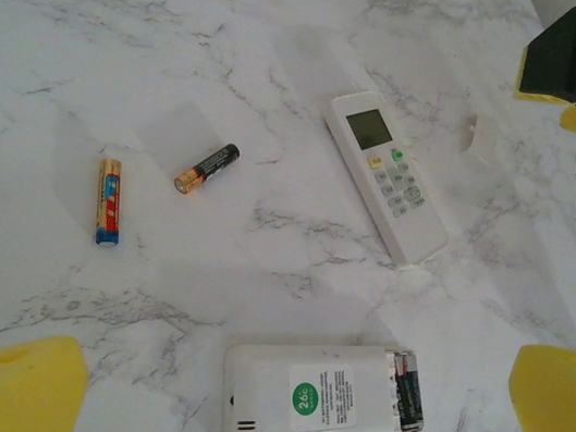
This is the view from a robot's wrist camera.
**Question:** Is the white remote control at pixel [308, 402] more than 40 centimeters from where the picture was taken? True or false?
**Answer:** False

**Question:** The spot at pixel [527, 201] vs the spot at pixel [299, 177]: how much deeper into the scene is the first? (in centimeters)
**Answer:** 14.9 centimeters

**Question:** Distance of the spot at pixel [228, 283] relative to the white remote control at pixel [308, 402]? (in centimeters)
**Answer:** 7.4 centimeters

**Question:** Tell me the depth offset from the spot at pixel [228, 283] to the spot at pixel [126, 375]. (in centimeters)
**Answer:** -4.0 centimeters

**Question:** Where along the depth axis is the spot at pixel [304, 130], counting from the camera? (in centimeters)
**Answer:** 29.7 centimeters

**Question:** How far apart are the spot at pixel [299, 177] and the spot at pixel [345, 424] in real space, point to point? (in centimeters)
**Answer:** 15.0 centimeters

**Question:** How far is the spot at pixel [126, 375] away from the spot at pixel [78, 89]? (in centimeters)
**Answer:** 14.6 centimeters

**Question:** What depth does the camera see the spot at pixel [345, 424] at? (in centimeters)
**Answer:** 21.8 centimeters

